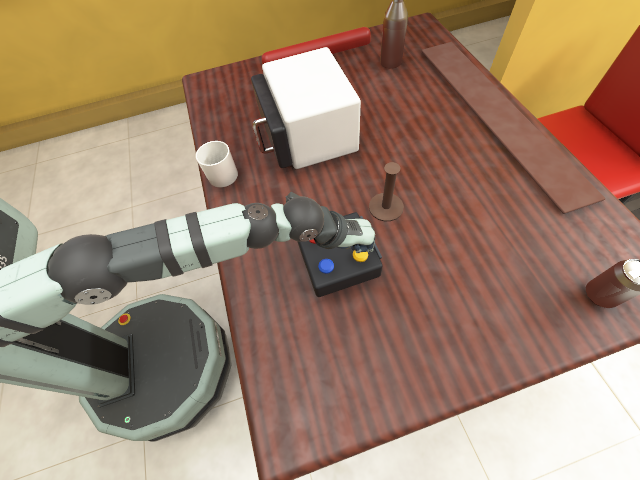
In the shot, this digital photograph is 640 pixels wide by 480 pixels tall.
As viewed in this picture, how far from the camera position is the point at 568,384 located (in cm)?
135.0

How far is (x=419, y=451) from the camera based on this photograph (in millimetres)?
1273

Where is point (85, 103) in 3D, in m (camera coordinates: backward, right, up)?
(-2.295, -1.576, 0.917)

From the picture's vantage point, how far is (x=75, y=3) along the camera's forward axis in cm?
185.6

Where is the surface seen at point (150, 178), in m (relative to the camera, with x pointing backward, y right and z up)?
(-2.075, -1.030, 0.374)

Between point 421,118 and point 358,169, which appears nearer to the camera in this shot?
point 358,169

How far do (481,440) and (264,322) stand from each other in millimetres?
1055

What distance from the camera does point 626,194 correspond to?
124.0 centimetres

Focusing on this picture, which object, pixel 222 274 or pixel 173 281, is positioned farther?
pixel 173 281

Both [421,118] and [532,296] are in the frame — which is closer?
[532,296]

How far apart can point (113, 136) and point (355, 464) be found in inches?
94.03

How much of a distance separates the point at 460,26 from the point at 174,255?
3.024 meters

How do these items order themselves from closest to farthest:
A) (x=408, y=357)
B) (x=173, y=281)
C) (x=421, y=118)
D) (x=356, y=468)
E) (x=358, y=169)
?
(x=408, y=357)
(x=358, y=169)
(x=421, y=118)
(x=356, y=468)
(x=173, y=281)

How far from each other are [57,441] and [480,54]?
3.272m

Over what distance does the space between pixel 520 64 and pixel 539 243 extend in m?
0.919

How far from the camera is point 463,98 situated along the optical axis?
3.522 feet

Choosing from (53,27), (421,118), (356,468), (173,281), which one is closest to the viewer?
(421,118)

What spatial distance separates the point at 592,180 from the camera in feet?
2.930

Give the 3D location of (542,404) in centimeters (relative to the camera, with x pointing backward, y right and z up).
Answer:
(-132.1, 86.1, -63.7)

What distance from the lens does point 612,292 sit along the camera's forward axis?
670mm

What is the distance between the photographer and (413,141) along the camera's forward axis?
3.312 ft

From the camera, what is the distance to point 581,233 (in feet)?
2.683

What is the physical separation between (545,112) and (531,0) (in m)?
0.663
